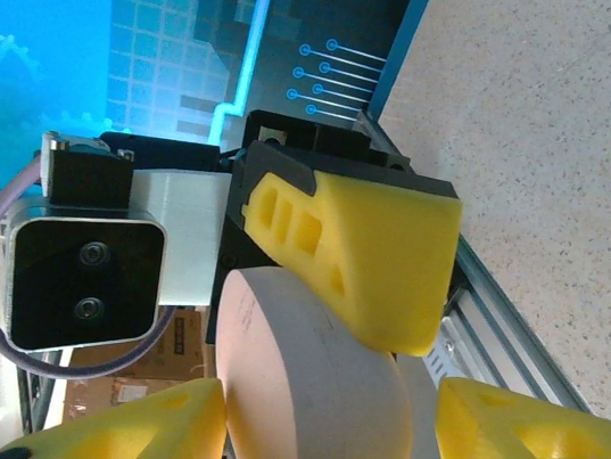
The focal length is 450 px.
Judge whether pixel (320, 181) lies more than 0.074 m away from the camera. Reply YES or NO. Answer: YES.
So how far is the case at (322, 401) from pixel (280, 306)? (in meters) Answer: Roughly 0.020 m.
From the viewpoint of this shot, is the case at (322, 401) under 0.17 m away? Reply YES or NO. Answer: YES.
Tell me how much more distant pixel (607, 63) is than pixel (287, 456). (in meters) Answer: Roughly 0.272 m.
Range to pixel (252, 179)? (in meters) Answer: Roughly 0.123 m.
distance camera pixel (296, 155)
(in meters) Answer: Roughly 0.111 m.
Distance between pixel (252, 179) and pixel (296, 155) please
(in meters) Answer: Roughly 0.018 m.
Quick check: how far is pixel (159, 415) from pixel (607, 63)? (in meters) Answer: Roughly 0.412 m.
